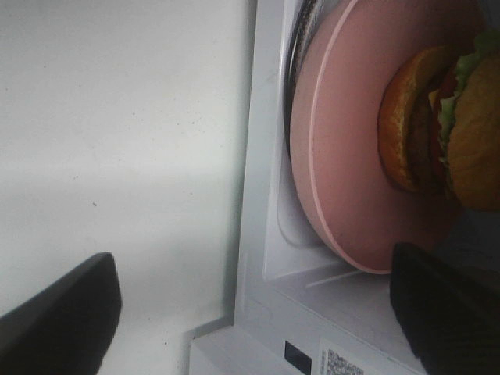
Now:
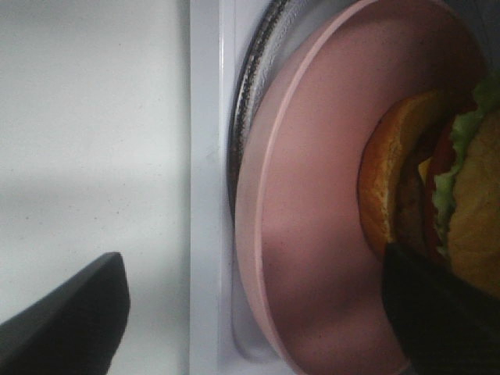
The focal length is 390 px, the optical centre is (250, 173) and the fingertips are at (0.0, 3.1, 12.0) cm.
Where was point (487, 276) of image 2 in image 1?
[476, 175]
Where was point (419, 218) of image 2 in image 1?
[427, 137]
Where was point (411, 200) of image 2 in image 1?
[420, 123]
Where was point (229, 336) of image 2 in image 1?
[276, 221]
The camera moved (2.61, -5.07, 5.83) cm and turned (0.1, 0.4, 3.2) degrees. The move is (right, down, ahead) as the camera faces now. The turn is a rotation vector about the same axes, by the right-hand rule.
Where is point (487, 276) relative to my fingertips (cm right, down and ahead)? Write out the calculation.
Match in image 1: (476, 175)
Lens distortion: small
With the camera's turn undone = (476, 175) rotated by (-0.1, -0.4, -3.2) degrees = (472, 163)
Disparity in y = 163 - 276 = -113 px
Pixels from centre = 163 - 173 = -10 px
Depth = (focal length * move down - pixels from centre * move ahead) / disparity = (390 * (-5.07) - (-10) * 5.83) / (-113) = (-1977.3 - (-58.3)) / (-113) = -1919 / (-113) = 17.0 cm
Right of the camera: about 10.2 cm
Down from the camera: about 4.4 cm
Offset = (right, down, depth) - fingertips = (10.2, 4.4, 17.0) - (0.0, 3.1, 12.0) = (10.2, 1.3, 5.0) cm
Would closing now pinch that exact spot? no
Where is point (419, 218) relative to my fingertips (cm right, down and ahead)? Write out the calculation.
Match in image 1: (427, 137)
Lens distortion: small
With the camera's turn undone = (427, 137) rotated by (-0.1, -0.4, -3.2) degrees = (421, 128)
Disparity in y = 128 - 218 = -90 px
Pixels from centre = 128 - 173 = -45 px
Depth = (focal length * move down - pixels from centre * move ahead) / disparity = (390 * (-5.07) - (-45) * 5.83) / (-90) = (-1977.3 - (-262.35)) / (-90) = -1714.95 / (-90) = 19.1 cm
Right of the camera = (x - centre x) * depth / focal length = (419 - 250) * 19.1 / 390 = 8.3 cm
Down from the camera = (y - centre y) * depth / focal length = (218 - 173) * 19.1 / 390 = 2.2 cm
Offset = (right, down, depth) - fingertips = (8.3, 2.2, 19.1) - (0.0, 3.1, 12.0) = (8.3, -0.9, 7.1) cm
Would closing now pinch that exact spot? no
